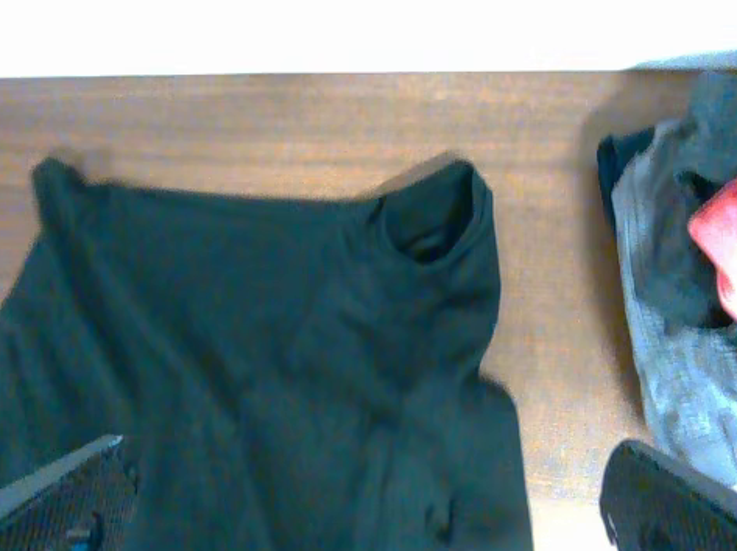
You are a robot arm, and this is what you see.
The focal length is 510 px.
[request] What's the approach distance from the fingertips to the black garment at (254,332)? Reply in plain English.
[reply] The approach depth from the fingertips to the black garment at (254,332) is about 0.368 m.
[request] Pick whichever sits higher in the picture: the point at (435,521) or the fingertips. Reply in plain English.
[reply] The fingertips are higher in the picture.
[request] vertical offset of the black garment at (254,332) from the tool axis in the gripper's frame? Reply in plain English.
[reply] The gripper's vertical error to the black garment at (254,332), expressed in its own frame, is 0.189 m down.
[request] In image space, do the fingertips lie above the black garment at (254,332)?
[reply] No.
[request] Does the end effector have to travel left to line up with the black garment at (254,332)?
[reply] yes
